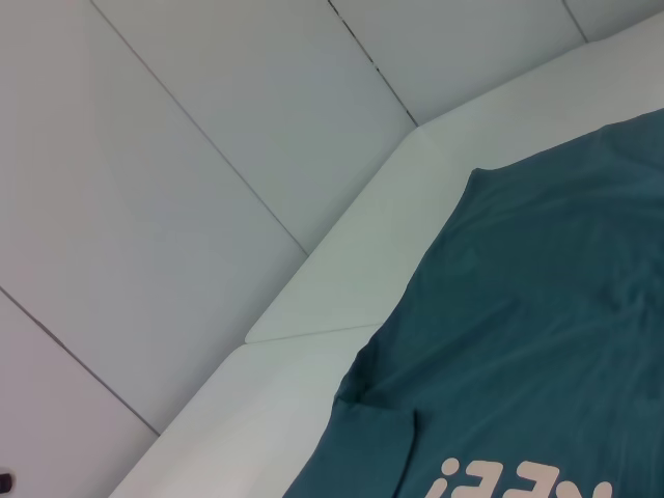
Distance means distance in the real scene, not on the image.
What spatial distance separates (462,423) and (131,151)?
0.698 meters

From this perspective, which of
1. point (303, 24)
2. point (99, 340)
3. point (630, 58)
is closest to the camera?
point (630, 58)

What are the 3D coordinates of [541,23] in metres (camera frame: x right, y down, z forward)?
(0.316, -0.355, 0.989)

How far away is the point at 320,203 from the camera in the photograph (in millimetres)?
1157

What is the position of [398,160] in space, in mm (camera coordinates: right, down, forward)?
(115, -173, 1194)

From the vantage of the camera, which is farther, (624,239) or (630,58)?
(630,58)

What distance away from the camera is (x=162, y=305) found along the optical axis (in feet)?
3.203

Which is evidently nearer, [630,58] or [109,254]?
[630,58]

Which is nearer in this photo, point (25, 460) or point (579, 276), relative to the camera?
point (579, 276)

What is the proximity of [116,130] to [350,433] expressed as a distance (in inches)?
25.11

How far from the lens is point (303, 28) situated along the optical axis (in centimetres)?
116.3

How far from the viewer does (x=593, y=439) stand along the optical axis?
0.389 m

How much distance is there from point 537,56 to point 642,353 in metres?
0.735

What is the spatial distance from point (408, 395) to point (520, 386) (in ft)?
0.380

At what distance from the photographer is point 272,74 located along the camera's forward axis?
112.0 cm

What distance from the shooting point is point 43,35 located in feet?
2.961

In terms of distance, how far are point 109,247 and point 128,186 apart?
0.321 ft

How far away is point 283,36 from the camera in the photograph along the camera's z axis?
1.137m

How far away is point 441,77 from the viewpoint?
3.855 feet

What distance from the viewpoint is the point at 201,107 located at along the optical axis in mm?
1039

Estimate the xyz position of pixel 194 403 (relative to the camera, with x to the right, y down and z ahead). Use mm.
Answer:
(-208, 220, 915)

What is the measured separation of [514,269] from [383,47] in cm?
72.9

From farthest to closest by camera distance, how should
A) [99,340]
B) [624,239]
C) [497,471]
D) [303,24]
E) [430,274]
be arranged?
1. [303,24]
2. [99,340]
3. [430,274]
4. [624,239]
5. [497,471]
